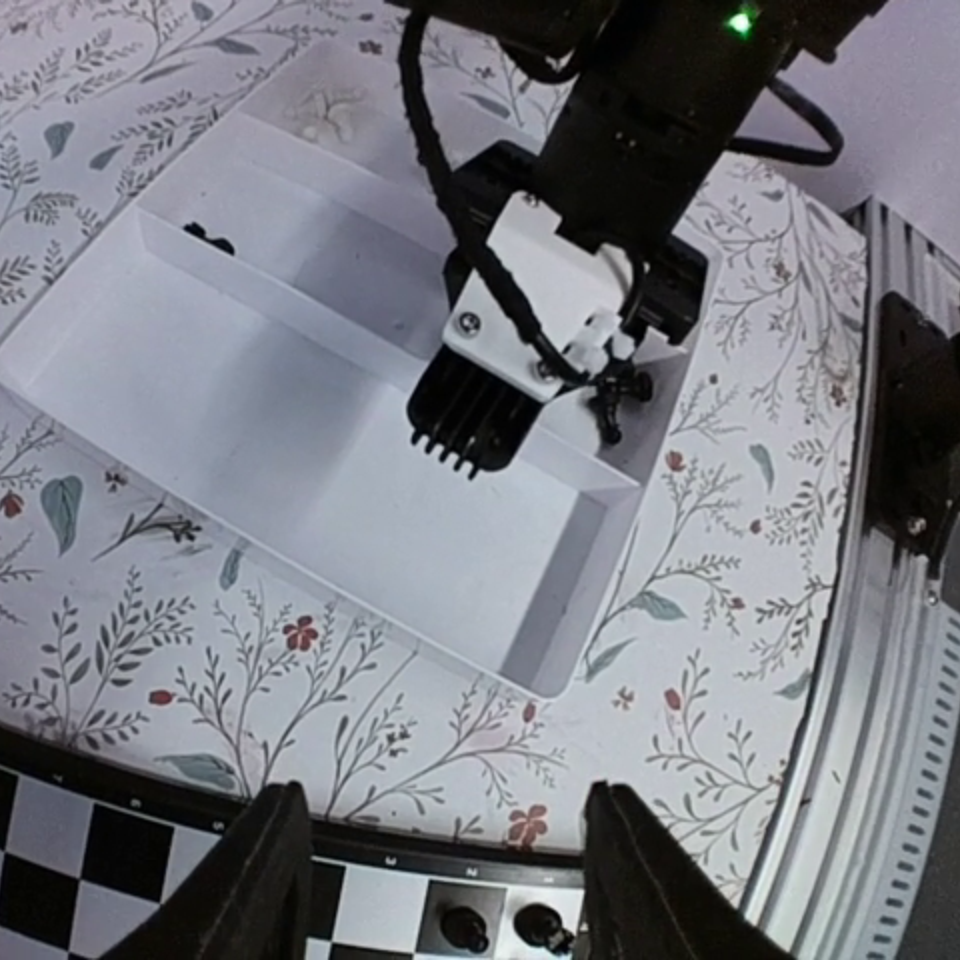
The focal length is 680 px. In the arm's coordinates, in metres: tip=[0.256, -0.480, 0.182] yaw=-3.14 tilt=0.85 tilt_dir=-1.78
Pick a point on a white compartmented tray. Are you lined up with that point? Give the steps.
White compartmented tray: at (245, 379)
Spot straight below the gripper: (345, 761)
Gap right in the picture: about -0.053 m
Gap up in the picture: about 0.160 m
Picture right, in the arm's axes = (cos(yaw), sin(yaw)) = (cos(-3.14), sin(-3.14)) = (-1.000, -0.002)
Picture up, in the arm's axes = (-sin(yaw), cos(yaw)) = (0.002, -1.000)
Move = gap right * picture right + gap up * picture up = -0.053 * (-1.000, -0.002) + 0.160 * (0.002, -1.000) = (0.053, -0.160) m
Target = tip + move = (0.256, -0.480) + (0.053, -0.160) = (0.309, -0.640) m
Distance to move = sqrt(0.053^2 + (-0.160)^2) = 0.169 m
Lined up (within 0.02 m)? 0.169 >= 0.02, so no
